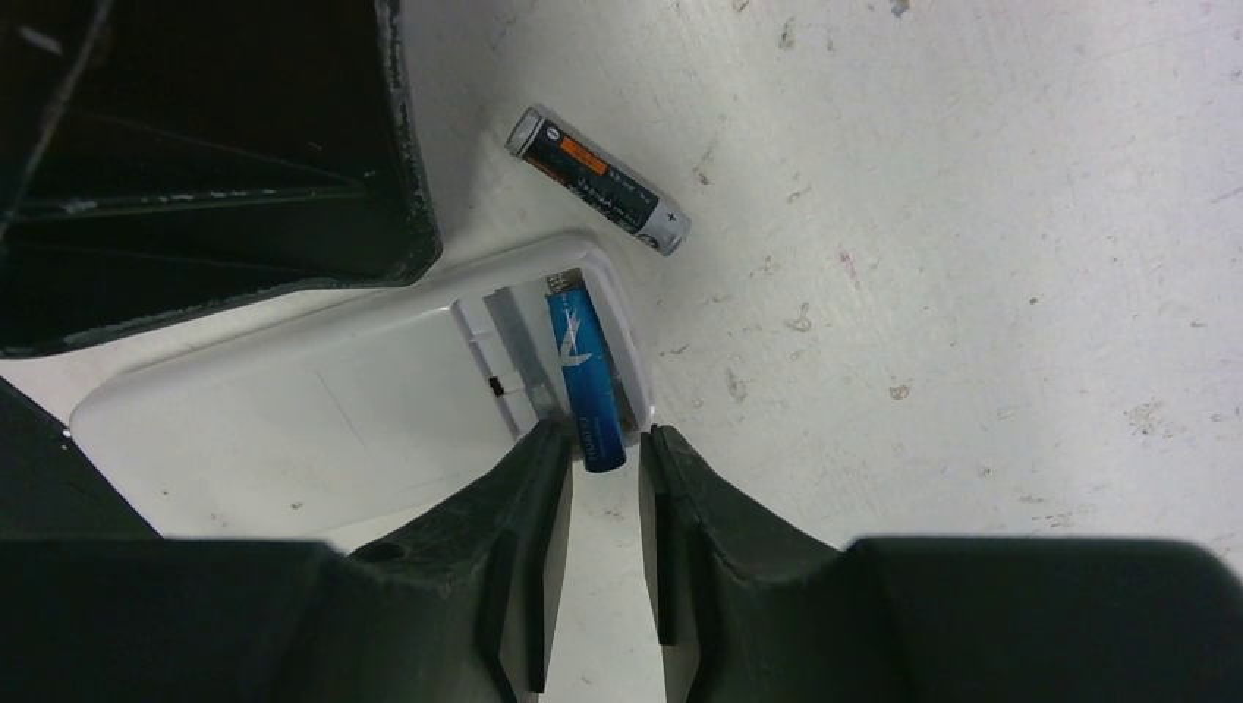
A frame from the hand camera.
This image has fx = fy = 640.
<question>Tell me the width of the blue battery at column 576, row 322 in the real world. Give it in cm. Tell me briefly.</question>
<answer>1.0cm, roughly.</answer>
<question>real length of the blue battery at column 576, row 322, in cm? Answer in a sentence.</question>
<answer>It measures roughly 4.2cm.</answer>
